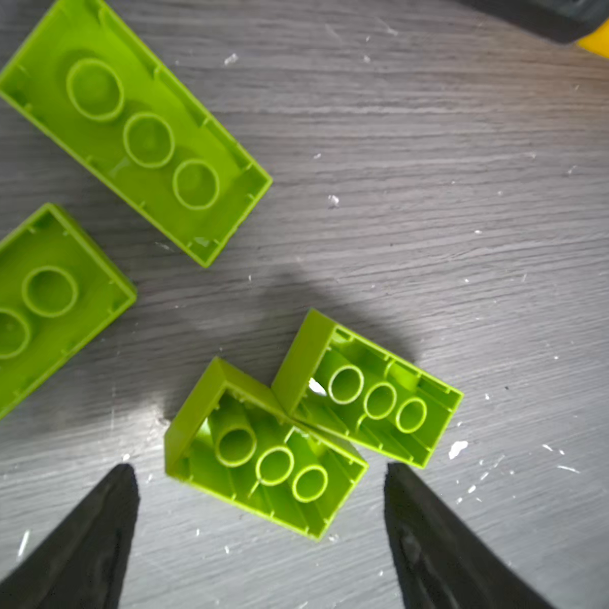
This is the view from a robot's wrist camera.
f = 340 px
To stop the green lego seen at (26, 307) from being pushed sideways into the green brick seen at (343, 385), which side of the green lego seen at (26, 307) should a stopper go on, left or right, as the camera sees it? Right.
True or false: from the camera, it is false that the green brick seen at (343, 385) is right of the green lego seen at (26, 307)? False.
